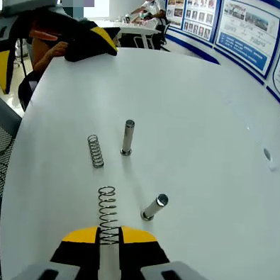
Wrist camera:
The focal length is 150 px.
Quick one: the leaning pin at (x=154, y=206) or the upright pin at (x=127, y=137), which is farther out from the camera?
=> The upright pin.
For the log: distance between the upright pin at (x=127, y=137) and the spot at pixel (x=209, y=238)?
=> Approximately 183 mm.
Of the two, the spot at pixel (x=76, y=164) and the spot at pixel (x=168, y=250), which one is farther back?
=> The spot at pixel (x=76, y=164).
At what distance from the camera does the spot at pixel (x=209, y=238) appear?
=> Approximately 158 mm.
